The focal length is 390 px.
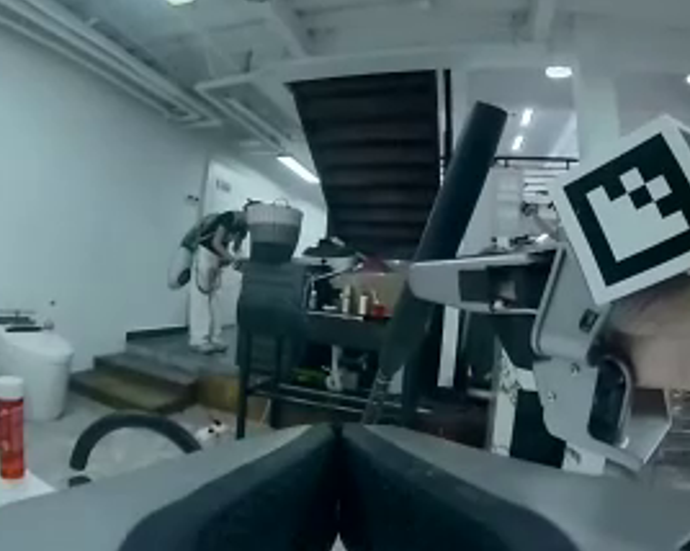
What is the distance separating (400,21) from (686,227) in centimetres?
428.2

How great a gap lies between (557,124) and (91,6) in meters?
6.127

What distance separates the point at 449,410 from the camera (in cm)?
345.0

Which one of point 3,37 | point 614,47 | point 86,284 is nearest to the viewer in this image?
point 3,37

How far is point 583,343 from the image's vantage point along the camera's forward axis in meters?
0.219

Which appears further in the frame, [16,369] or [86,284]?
[86,284]

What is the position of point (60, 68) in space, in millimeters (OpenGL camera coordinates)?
(-3071, 2159, -3237)

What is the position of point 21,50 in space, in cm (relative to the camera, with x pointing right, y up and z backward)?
(-320.8, 214.4, -275.8)

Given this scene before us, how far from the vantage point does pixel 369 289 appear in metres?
3.567

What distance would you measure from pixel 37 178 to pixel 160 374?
2471mm

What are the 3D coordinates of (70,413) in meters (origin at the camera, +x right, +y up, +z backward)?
(-2.520, -1.342, -3.118)

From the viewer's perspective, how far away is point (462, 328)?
12.799 ft

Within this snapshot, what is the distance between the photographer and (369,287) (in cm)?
356.9

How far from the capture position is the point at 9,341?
278.2 cm

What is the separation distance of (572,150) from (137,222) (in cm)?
639.6

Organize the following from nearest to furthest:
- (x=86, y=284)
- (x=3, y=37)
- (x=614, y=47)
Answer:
(x=3, y=37), (x=614, y=47), (x=86, y=284)

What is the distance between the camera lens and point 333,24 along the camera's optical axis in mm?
3656

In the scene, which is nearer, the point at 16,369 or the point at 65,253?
the point at 16,369

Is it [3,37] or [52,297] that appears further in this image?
[52,297]

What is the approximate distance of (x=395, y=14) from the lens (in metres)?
3.406

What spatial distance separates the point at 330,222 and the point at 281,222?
264.6 cm

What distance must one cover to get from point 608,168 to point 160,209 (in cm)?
572.8

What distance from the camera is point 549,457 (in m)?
2.546
